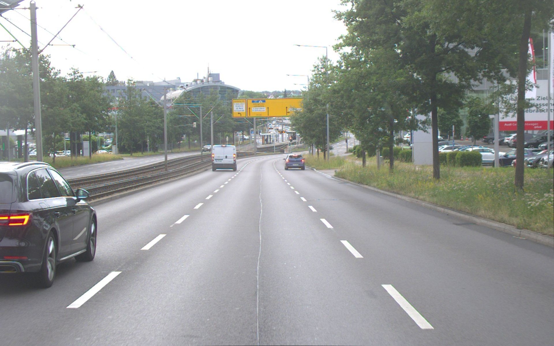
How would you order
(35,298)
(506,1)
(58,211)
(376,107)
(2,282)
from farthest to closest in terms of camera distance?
(376,107) > (506,1) > (58,211) > (35,298) > (2,282)

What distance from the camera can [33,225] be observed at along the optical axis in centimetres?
965

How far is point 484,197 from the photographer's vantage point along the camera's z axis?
25.1 meters

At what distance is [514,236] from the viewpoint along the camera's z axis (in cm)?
1820

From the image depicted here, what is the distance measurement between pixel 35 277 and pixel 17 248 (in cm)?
52

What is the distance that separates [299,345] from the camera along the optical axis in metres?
7.89

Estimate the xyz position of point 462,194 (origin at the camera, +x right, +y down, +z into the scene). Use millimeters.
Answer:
(5271, 703, 27820)

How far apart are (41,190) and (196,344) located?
2610 mm

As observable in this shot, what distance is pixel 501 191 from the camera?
25.9m

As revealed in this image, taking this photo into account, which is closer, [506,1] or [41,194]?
[41,194]

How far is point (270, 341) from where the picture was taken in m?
8.14

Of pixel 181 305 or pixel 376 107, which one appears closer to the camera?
pixel 181 305

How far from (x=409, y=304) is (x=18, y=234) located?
3971 millimetres

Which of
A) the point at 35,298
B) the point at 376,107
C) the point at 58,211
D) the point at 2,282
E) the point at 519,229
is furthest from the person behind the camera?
the point at 376,107

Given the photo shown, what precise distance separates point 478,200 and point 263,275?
13.1 m

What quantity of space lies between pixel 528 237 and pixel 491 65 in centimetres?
1992

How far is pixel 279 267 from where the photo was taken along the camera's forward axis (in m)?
13.4

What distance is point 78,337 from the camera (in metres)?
8.22

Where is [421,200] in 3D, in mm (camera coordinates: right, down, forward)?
(4563, 971, 30800)

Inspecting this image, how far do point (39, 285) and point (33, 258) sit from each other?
1.74ft

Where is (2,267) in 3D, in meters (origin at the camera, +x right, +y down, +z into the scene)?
(-2.61, 0.93, 9.45)

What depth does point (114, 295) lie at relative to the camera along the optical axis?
422 inches
